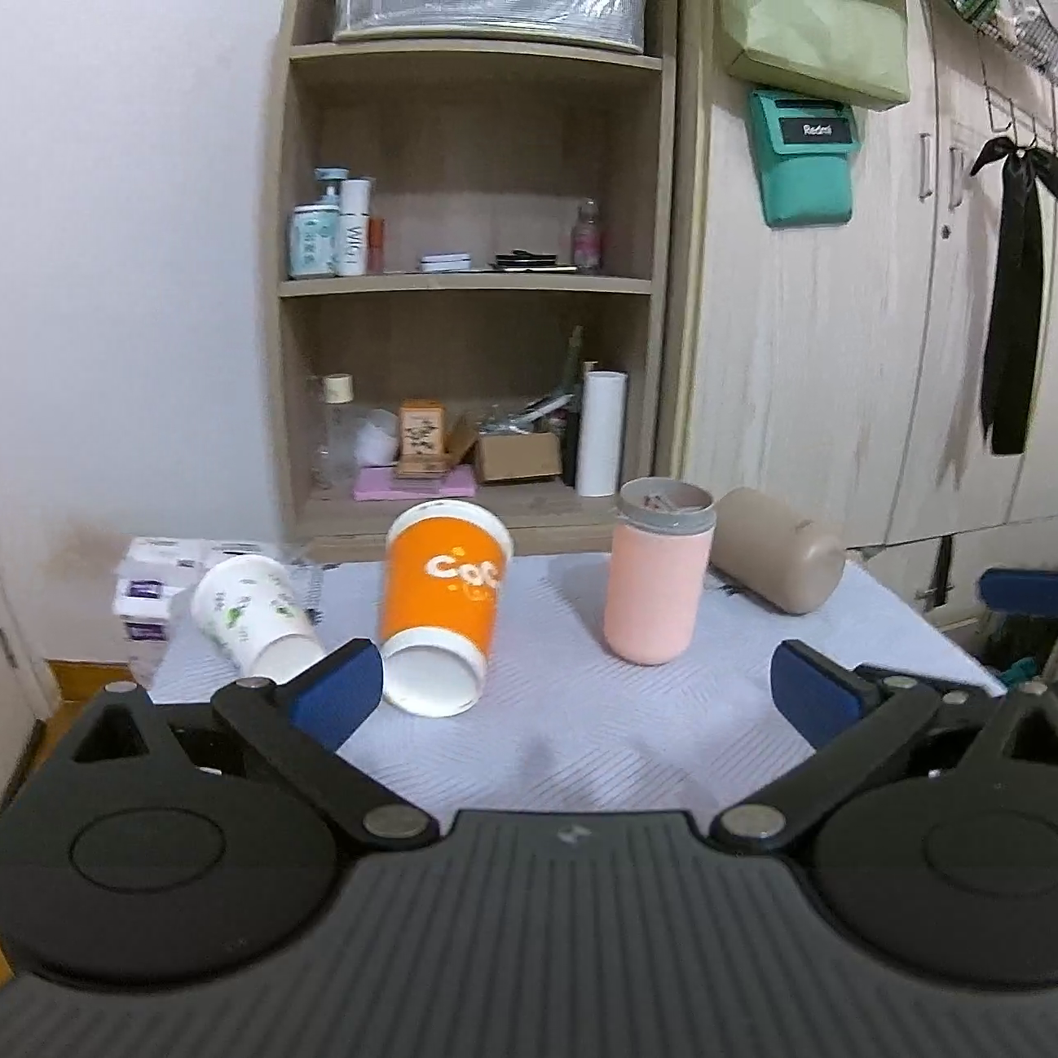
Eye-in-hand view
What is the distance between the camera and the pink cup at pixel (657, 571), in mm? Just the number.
362

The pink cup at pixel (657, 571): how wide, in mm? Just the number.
61

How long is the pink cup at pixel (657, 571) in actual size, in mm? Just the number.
124

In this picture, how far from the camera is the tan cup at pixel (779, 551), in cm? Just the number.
44

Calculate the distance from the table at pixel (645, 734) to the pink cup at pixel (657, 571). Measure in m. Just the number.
0.10

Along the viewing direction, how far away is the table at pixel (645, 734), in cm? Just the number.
33

